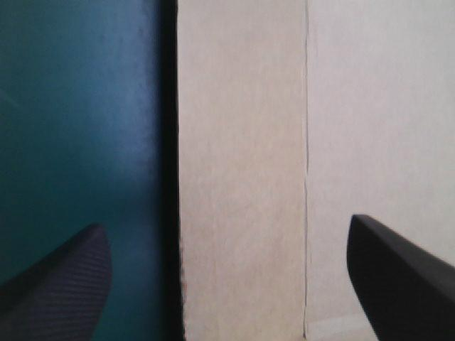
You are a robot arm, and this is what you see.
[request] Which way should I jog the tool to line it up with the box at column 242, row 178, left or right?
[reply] Right
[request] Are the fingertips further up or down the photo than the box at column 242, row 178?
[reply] Down
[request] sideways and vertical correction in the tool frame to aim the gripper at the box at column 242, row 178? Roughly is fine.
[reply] Right by 11mm; down by 23mm
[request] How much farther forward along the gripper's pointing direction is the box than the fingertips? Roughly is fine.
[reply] 104mm
